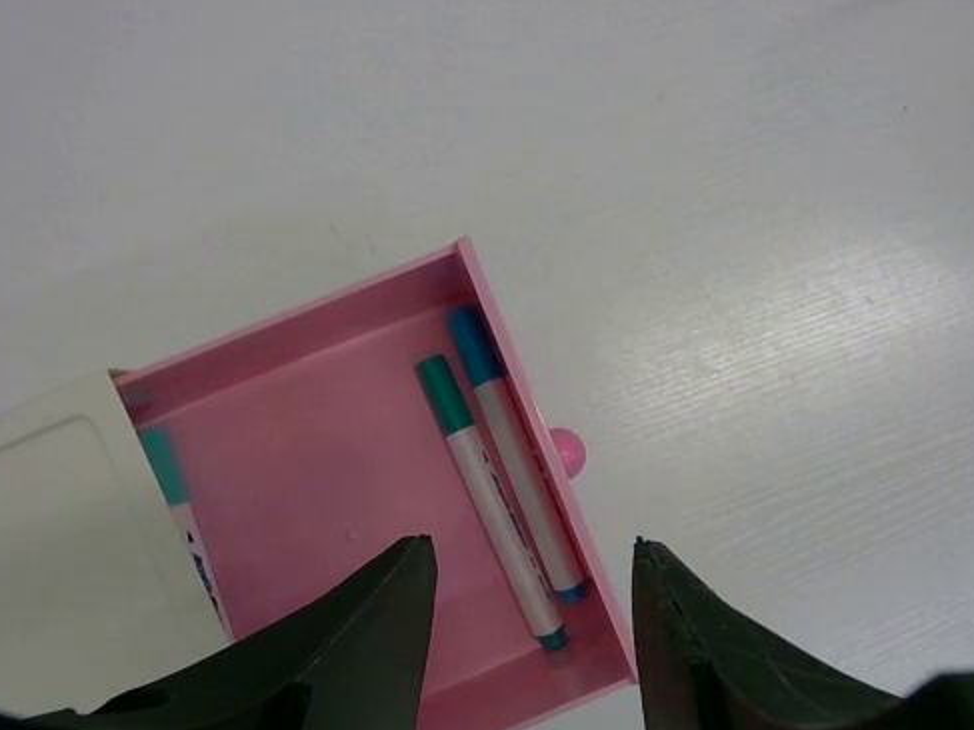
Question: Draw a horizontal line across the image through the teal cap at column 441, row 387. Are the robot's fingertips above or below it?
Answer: below

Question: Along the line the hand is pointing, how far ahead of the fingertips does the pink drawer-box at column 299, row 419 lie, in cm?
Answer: 12.7

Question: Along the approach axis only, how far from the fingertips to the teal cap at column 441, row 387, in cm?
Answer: 13.2

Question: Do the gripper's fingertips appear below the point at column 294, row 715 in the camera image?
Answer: no

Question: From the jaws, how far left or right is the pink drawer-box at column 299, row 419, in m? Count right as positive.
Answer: -0.094

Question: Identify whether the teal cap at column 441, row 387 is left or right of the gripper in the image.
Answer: left

